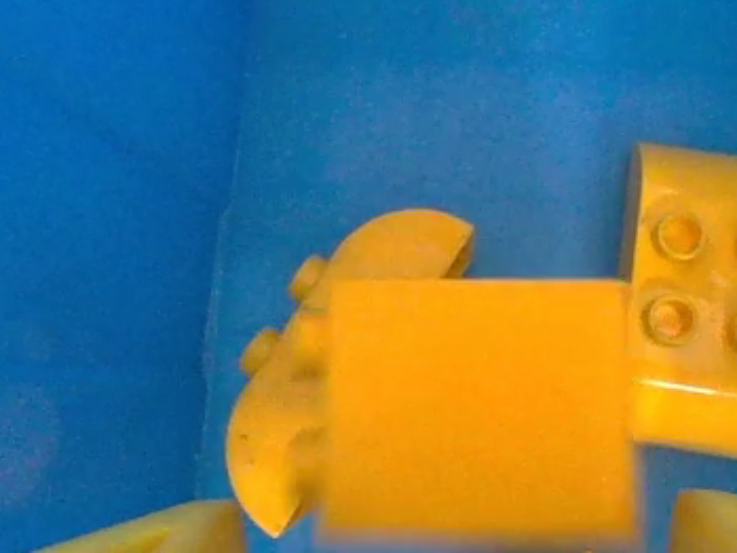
Judge whether the spot at (499,89) lies more than 20 in away from the camera. True or false?
false

Judge whether the spot at (26,102) lies more than 5 in away from the camera. True or false?
false

Judge whether the spot at (30,98) lies more than 7.3 in away from the camera. True or false?
false

Judge whether the spot at (674,345) lies more than 4 in away from the camera. True or false?
true

Judge whether the spot at (127,72) lies more than 10 in away from the camera. True or false?
false

Judge whether the spot at (34,513) lies more than 2 in away from the camera. True or false?
true

how far away is the spot at (716,174) from the camera in this shot
In inches, please. Round it. Leave out the unit.
6

